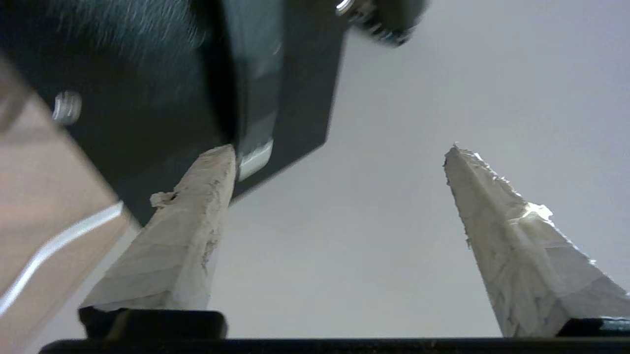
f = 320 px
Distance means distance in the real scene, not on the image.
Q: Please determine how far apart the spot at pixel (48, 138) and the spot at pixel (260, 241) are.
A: 22cm
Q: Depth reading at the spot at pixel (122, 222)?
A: 38cm
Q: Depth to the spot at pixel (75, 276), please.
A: 38cm
